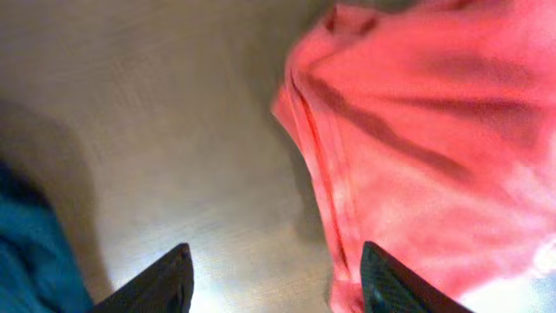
Operator: On which side, left or right, of the fingers is the red cloth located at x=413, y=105? Reply in plain English.
Robot: I'd say right.
Operator: On which side, left or right, of the fingers is the navy garment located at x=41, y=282? Reply in plain English.
Robot: I'd say left.
Operator: How much up or down, in end-effector terms, separates the jaws' aim from the red cloth? Reply in plain English.
Robot: Shift 1.1 centimeters up to line up.
Operator: In the end effector frame, what up/down move lines me up with the navy garment? Reply in plain English.
Robot: 10.6 centimeters down in the wrist view.
Operator: How much approach distance remains between the fingertips and the red cloth? Reply in plain English.
Robot: 14.6 centimeters ahead.
